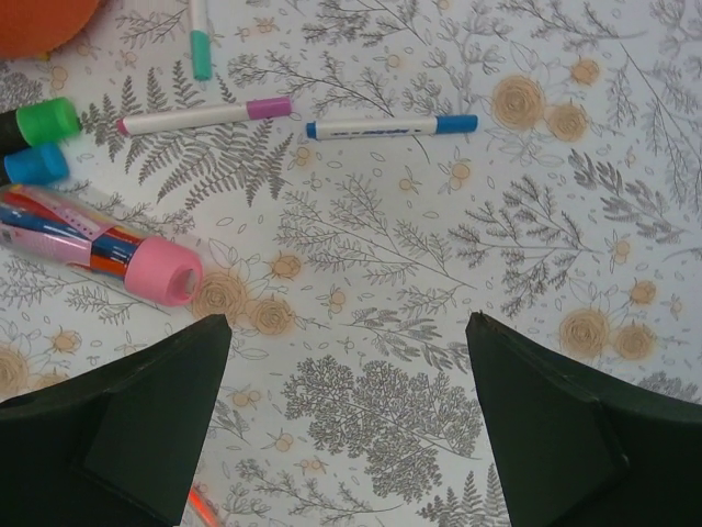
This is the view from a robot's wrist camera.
Let me know the depth of the fat pink tube at (154, 267). Give it in millimetres. Format: JSON
Answer: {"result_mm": 276}
how much further back is the spot at (543, 152) compared to the spot at (33, 417)
Give it in millimetres. Format: JSON
Answer: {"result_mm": 260}
Depth of the spot at (468, 175) from the viewer in millimetres? Format: JSON
Answer: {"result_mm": 320}
